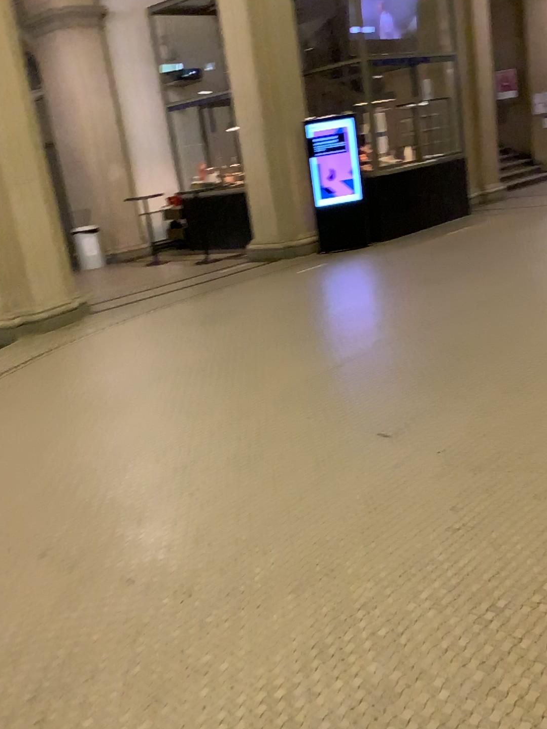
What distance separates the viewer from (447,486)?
344 cm

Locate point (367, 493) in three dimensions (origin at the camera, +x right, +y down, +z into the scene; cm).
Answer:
(41, 57, 350)

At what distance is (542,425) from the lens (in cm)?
391

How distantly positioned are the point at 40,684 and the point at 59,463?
204 cm

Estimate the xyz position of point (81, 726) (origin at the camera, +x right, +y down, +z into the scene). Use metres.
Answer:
(-0.55, 1.03, 2.28)

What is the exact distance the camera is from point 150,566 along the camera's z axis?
3.17 meters

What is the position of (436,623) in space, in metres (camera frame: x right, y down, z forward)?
(0.51, 0.81, 2.50)

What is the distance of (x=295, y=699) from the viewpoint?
2251mm

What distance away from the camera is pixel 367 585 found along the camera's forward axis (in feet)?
9.13

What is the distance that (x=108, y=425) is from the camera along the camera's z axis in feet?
16.3

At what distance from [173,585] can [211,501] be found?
28.3 inches

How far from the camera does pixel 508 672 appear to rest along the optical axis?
7.25 feet

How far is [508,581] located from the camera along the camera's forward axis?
2.66 meters

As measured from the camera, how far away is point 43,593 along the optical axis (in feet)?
10.2
